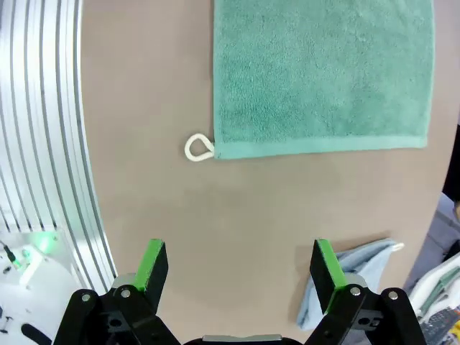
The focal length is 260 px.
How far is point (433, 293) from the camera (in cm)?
62.3
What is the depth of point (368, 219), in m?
0.359
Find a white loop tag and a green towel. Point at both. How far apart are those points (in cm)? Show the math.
White loop tag: pixel (197, 136), depth ≈ 25.4 cm
Green towel: pixel (320, 75), depth ≈ 25.8 cm
Gap in the image plane ≈ 14.8 cm
Depth gap = 25.8 - 25.4 = 0.4 cm
Straight-line distance = √(gap in the image plane² + depth gap²) = √(14.8² + 0.4²) = 14.8 cm
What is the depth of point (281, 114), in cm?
26.5
